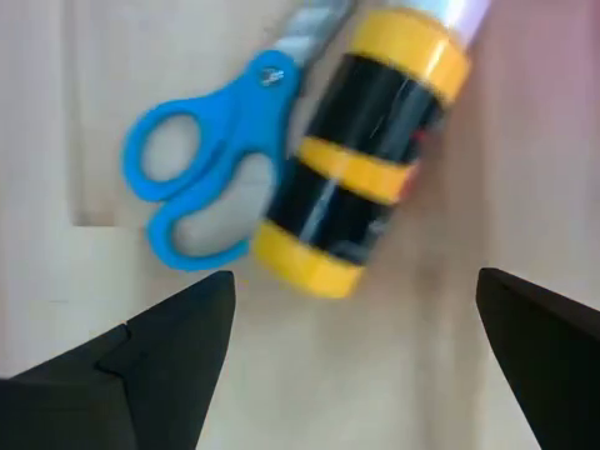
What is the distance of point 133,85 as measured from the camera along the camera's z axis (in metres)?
0.15

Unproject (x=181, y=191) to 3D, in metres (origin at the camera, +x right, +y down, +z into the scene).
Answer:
(-0.040, -0.011, 0.143)

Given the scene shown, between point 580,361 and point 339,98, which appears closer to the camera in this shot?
point 580,361

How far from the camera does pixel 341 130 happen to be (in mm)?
106

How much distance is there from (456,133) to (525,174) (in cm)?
2.6

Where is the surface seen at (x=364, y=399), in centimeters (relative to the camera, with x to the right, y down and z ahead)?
(2.3, 6.2, 14.4)

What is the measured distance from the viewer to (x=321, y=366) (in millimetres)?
145

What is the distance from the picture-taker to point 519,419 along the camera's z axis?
0.14 meters

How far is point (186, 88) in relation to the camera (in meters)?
0.14

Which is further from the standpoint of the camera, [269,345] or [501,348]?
[269,345]

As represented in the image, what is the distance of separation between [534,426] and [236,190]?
109 millimetres

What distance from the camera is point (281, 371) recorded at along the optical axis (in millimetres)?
148

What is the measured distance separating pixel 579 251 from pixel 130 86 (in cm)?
16.4

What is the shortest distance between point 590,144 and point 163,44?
14.8 cm

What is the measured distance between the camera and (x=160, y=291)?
0.15 meters

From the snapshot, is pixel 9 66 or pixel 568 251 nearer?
pixel 568 251

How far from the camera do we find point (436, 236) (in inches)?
5.31

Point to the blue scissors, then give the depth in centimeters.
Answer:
(198, 206), 14.2 centimeters

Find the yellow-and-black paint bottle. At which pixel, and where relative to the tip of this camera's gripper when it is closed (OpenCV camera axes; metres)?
(366, 149), offset (0.000, -0.037, -0.004)
